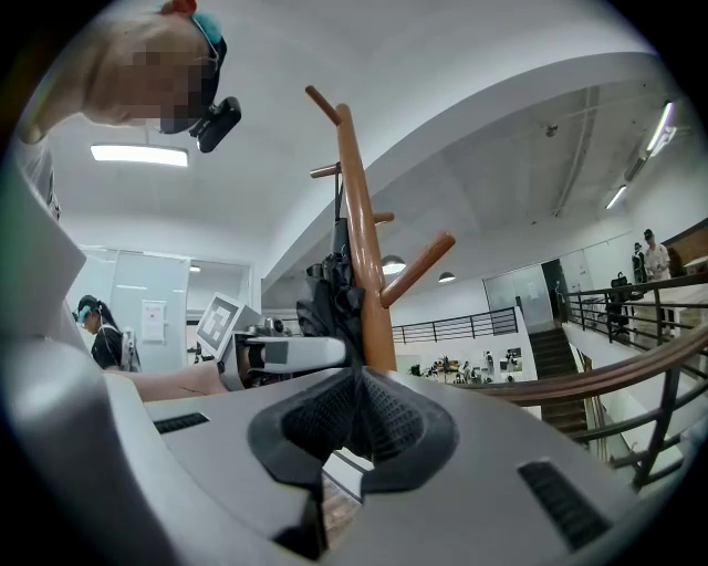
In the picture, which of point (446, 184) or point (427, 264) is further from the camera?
point (446, 184)

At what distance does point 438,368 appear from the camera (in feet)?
18.910

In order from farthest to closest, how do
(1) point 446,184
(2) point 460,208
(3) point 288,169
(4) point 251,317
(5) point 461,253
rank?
(5) point 461,253, (2) point 460,208, (1) point 446,184, (3) point 288,169, (4) point 251,317

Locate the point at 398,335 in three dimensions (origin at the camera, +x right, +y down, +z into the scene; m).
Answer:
(1.899, 2.429, 7.316)

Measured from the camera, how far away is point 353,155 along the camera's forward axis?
21.9 centimetres

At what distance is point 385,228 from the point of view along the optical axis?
12.323 feet

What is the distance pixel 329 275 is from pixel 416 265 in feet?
0.287

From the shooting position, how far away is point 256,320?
18.3 cm

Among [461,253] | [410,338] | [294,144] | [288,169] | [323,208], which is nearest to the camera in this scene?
[323,208]

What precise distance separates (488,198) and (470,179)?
0.815m

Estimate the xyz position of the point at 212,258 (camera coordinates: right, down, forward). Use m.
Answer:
(-2.390, -0.404, 2.246)

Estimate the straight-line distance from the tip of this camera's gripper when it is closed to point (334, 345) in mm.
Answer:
29

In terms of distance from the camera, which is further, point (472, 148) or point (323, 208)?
point (472, 148)

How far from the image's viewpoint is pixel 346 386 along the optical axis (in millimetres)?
92

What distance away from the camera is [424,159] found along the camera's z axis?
904 millimetres

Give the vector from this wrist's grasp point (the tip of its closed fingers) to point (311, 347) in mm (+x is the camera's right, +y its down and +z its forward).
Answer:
(-32, 3, 28)

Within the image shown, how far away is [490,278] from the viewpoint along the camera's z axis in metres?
4.900

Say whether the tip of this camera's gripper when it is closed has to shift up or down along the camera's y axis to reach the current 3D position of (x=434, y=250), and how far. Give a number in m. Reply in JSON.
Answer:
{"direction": "up", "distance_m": 0.082}

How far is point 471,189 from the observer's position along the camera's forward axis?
2678 millimetres

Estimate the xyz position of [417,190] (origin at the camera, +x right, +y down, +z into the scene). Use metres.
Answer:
(1.135, -1.731, 2.811)

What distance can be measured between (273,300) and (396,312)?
5.151m

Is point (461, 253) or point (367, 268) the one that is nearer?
point (367, 268)

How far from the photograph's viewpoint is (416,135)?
740 mm

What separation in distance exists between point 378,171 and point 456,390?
123.9 centimetres

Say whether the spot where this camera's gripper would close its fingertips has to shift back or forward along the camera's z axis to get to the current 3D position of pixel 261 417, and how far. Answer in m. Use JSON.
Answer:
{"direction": "back", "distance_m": 0.063}

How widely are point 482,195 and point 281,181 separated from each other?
392.1 centimetres

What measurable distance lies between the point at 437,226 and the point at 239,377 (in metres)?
4.499
